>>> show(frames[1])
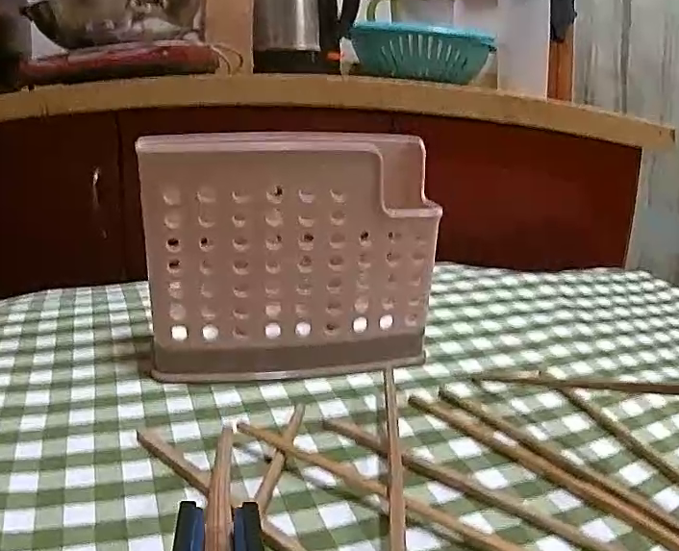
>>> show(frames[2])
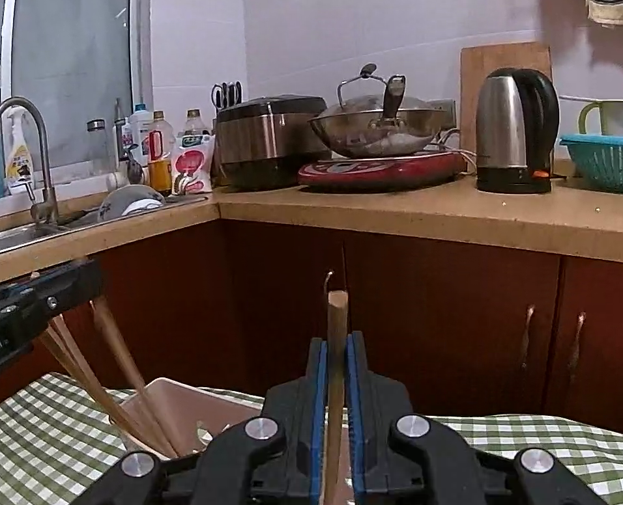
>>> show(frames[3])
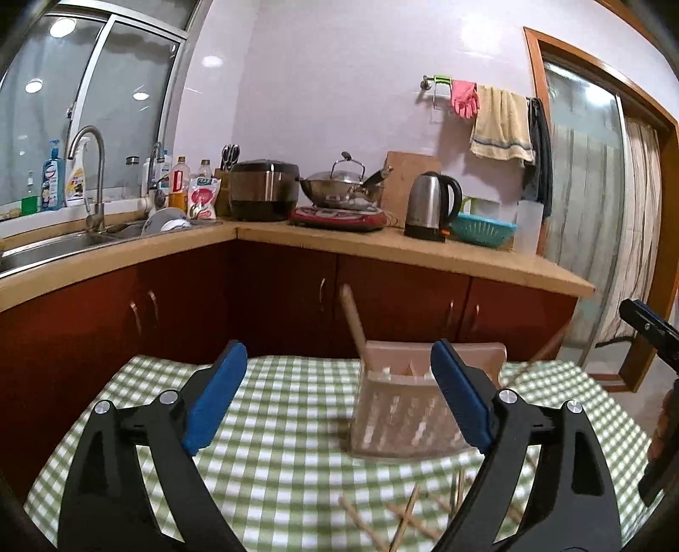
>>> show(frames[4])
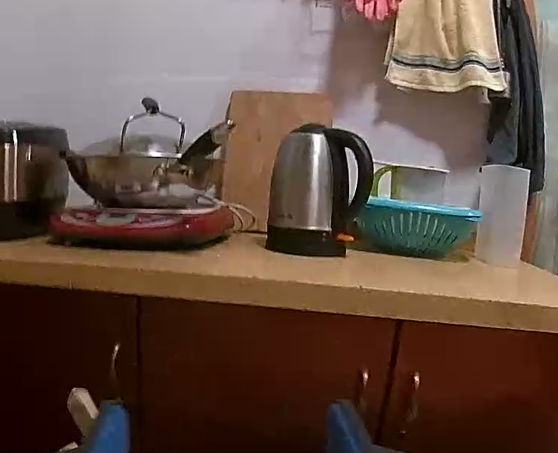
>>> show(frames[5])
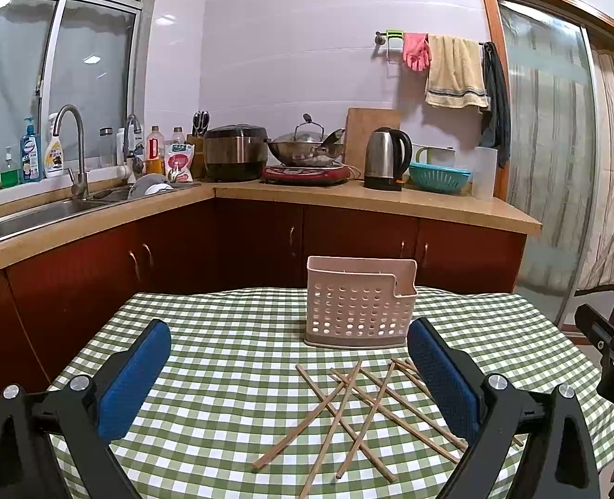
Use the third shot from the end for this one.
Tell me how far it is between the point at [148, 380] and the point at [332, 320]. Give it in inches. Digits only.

21

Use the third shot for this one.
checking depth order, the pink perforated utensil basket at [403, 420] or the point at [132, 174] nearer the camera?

pink perforated utensil basket at [403, 420]

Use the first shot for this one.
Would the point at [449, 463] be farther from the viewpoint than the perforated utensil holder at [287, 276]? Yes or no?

no

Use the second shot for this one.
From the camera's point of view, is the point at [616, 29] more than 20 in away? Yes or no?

yes

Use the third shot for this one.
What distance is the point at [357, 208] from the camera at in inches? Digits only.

35

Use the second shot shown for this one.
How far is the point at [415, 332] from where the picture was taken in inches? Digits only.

24

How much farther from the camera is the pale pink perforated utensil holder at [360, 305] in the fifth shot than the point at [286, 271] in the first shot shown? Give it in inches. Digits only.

4

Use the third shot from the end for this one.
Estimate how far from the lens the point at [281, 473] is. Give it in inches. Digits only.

9

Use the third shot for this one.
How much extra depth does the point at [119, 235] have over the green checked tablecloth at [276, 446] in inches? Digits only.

14

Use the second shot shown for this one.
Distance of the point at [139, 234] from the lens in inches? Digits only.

30

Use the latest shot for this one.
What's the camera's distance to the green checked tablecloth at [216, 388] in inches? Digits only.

14

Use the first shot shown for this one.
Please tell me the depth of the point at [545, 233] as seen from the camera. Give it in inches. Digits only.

32

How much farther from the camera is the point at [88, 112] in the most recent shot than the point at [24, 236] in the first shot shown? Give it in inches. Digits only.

8

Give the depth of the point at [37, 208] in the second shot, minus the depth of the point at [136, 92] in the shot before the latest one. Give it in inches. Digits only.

-9

